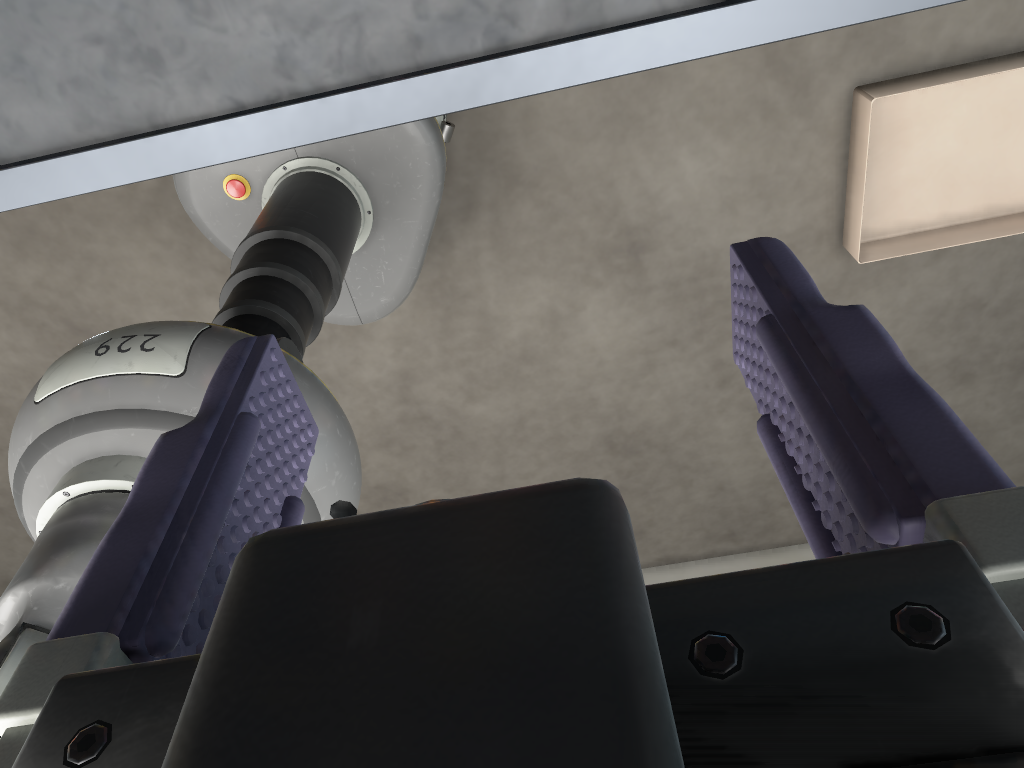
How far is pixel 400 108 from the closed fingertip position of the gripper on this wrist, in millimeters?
587

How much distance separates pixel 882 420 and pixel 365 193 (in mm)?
1286

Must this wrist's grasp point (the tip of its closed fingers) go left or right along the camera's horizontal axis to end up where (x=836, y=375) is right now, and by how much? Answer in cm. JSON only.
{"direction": "right", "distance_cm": 4.9}

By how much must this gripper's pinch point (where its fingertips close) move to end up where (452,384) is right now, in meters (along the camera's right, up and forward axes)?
(-0.152, -0.010, 1.723)

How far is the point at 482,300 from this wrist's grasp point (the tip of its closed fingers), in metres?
1.592

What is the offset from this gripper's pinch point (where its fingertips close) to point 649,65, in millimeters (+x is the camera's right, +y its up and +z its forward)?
(126, 280, 506)

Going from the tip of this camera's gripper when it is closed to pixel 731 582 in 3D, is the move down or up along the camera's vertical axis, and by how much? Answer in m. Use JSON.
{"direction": "down", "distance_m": 0.028}

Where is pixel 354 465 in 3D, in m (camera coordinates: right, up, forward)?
(-0.161, -0.083, 0.749)

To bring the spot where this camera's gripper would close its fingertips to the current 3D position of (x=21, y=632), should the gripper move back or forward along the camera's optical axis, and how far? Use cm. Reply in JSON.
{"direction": "forward", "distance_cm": 38.5}

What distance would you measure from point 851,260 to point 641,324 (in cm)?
50.2

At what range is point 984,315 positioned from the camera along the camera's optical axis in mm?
1803

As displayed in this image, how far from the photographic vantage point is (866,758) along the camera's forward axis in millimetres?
56

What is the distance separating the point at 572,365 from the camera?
1.856m

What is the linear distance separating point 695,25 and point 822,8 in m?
0.111

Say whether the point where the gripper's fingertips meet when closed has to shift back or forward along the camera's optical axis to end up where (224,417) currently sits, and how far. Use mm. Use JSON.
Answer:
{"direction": "back", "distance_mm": 26}

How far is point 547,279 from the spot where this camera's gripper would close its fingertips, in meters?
1.571

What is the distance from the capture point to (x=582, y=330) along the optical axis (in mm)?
1795

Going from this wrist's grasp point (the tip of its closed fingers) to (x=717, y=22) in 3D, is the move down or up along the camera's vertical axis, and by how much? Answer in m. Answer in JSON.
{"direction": "up", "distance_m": 0.310}

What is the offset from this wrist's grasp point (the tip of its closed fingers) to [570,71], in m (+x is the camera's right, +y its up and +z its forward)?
(0.054, 0.275, 0.507)

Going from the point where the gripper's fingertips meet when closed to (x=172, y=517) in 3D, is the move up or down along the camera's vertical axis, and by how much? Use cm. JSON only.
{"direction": "down", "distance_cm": 2.9}
